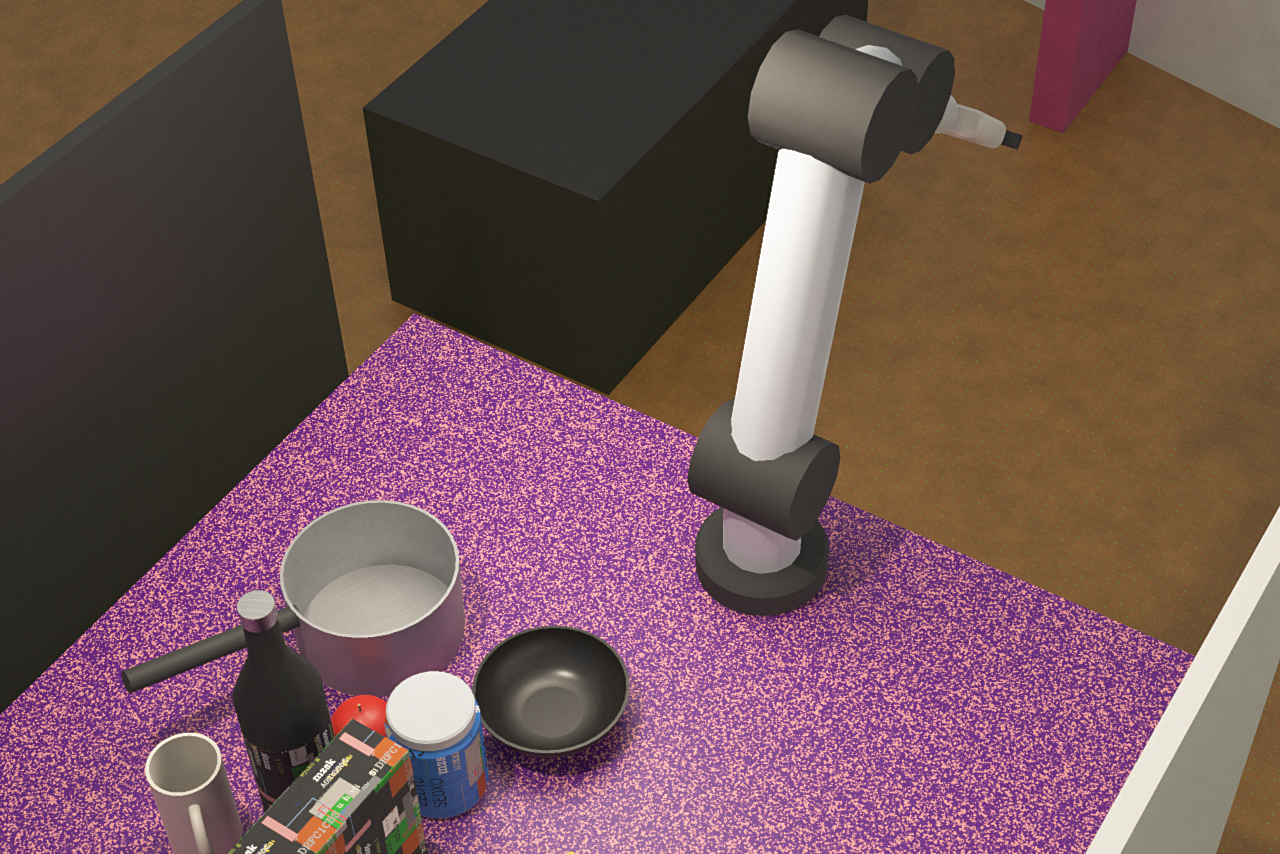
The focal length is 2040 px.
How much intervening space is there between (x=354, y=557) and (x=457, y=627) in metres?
0.148

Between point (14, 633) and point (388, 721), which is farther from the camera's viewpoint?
point (14, 633)

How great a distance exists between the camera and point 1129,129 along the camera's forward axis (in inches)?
151.22

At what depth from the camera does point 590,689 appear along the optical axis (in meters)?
1.939

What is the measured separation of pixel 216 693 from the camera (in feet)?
6.413

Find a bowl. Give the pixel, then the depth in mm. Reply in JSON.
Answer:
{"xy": [551, 691], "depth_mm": 1941}

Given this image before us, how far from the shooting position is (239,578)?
205.4cm

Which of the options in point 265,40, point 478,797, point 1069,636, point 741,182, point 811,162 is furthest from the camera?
point 741,182

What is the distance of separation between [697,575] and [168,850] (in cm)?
57.2

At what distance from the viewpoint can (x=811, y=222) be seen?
5.772 feet

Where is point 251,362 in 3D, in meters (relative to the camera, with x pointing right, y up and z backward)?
(-0.442, 0.073, -2.316)

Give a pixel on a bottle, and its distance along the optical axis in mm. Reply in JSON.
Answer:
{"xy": [277, 702], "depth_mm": 1689}

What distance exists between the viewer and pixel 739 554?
1.988 metres

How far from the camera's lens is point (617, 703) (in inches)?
75.07

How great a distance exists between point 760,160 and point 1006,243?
468mm

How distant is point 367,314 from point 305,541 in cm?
159.7

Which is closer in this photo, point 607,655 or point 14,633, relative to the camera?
point 607,655

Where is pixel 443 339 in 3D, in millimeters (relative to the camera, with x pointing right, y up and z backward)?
(-221, 98, -2289)

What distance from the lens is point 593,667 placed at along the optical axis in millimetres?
1944
